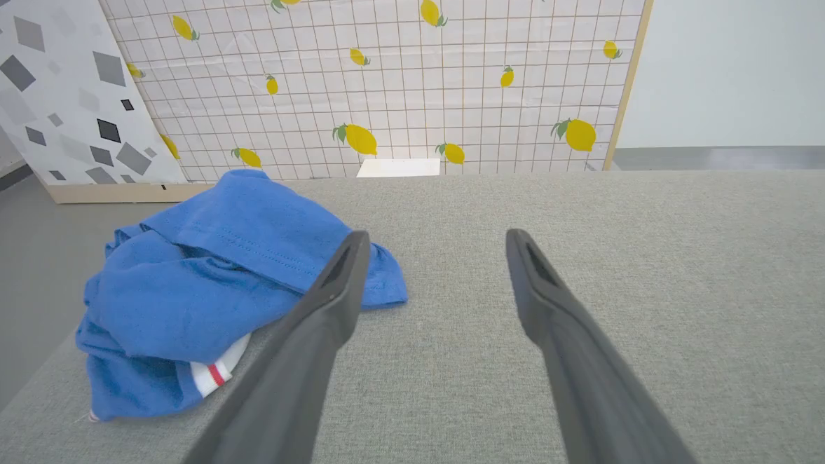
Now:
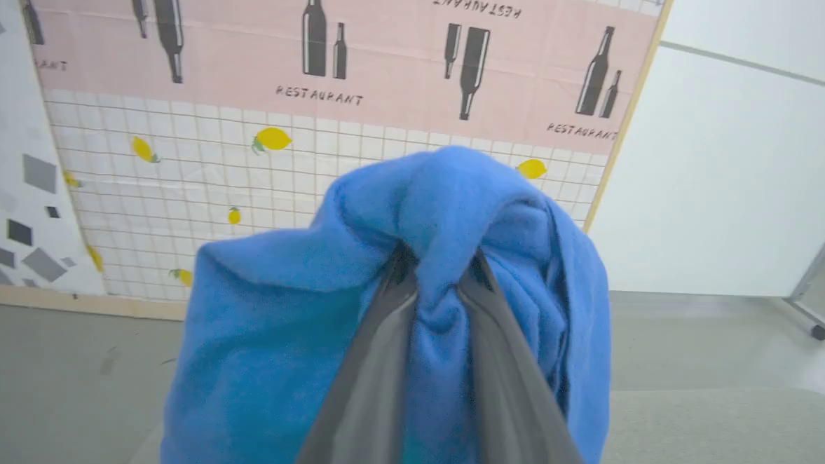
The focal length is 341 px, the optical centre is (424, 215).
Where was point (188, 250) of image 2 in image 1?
[240, 128]
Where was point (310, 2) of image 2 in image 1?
out of view
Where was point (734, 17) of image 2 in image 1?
out of view
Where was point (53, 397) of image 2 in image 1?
hidden
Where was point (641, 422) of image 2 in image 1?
[676, 180]
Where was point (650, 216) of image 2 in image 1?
[729, 46]
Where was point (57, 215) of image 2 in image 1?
[131, 107]
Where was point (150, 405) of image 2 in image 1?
hidden
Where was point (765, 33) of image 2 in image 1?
out of view
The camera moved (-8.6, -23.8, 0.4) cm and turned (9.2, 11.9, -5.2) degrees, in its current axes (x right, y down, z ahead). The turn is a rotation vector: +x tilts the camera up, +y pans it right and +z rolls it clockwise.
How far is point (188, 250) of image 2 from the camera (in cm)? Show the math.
Same point in image 1: (240, 128)
Lens distortion: small
With the camera's turn undone = (240, 128) rotated by (-9.2, -11.9, 5.2) degrees = (152, 155)
Shift in y = 155 − 250 = -95 px
Pixels from centre = 155 − 215 = -60 px
Depth = (focal length × move down − pixels from centre × move ahead) ÷ shift = (341 × (-23.8) − (-60) × 0.4) ÷ (-95) = (-8115.8 − (-24)) ÷ (-95) = -8091.8 ÷ (-95) = 85.2 cm
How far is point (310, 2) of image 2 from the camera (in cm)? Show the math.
Same point in image 1: out of view, so can't triangulate
Depth by eye ≈ 62.4 cm
